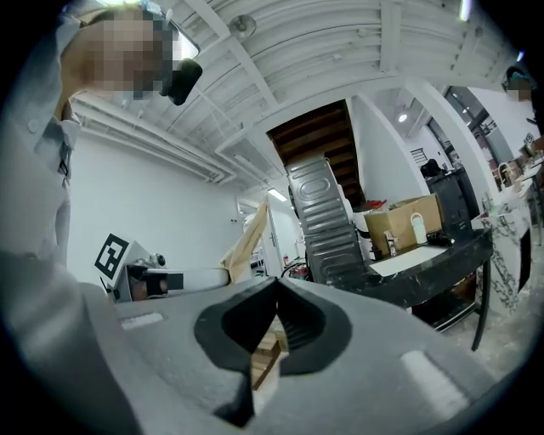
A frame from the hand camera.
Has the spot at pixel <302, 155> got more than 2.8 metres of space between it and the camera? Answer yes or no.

no

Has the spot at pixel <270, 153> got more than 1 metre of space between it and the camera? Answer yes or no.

yes

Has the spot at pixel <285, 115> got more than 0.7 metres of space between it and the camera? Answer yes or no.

yes

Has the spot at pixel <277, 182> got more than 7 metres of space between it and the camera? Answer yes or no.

no

